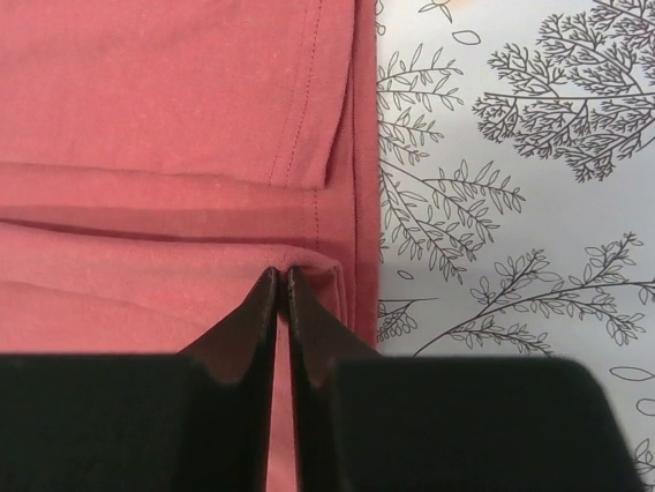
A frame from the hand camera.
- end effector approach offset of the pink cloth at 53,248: 4.2 cm
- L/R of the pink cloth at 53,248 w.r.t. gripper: left
